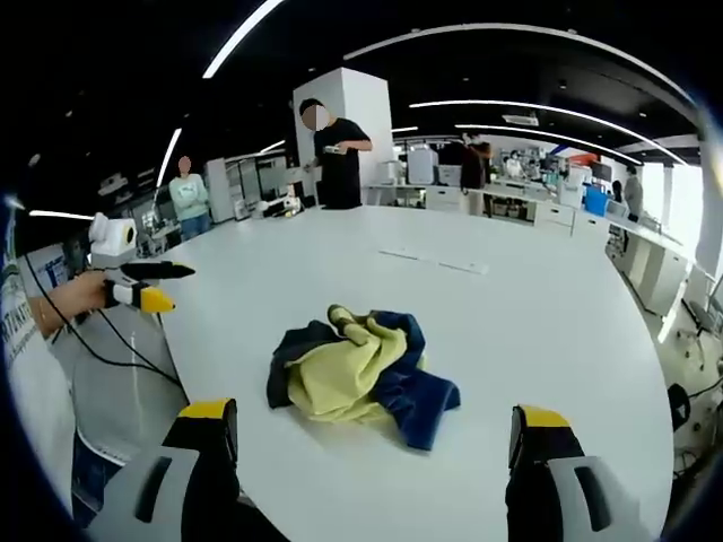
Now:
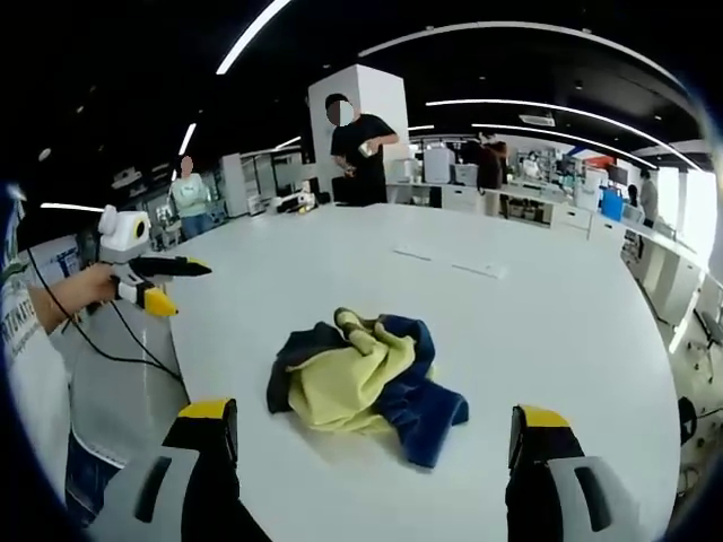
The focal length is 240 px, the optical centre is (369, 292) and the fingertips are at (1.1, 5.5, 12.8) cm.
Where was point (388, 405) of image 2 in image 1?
[384, 392]
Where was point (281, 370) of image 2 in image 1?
[280, 367]
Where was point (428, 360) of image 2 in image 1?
[419, 351]
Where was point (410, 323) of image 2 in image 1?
[400, 317]
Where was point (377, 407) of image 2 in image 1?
[374, 394]
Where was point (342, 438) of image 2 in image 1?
[341, 427]
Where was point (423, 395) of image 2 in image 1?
[416, 383]
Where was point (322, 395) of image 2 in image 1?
[321, 386]
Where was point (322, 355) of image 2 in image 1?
[319, 348]
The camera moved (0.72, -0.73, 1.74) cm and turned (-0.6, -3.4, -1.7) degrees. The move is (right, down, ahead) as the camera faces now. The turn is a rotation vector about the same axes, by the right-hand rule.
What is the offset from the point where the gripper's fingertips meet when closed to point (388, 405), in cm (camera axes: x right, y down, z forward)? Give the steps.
In image 1: (384, 392)
Lens distortion: too large to triangulate
Estimated depth ~ 20.6 cm
Right of the camera ~ 1.7 cm
Down from the camera ~ 10.7 cm
Offset = (right, down, depth) - fingertips = (1.7, 10.7, 20.6) - (1.1, 5.5, 12.8) = (0.6, 5.2, 7.8) cm
Would closing now pinch that exact spot? no
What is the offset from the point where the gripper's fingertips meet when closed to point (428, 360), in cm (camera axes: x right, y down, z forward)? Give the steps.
In image 1: (419, 351)
Lens distortion: too large to triangulate
Estimated depth ~ 23.6 cm
Right of the camera ~ 6.1 cm
Down from the camera ~ 7.1 cm
Offset = (right, down, depth) - fingertips = (6.1, 7.1, 23.6) - (1.1, 5.5, 12.8) = (5.0, 1.6, 10.8) cm
Would closing now pinch that exact spot? no
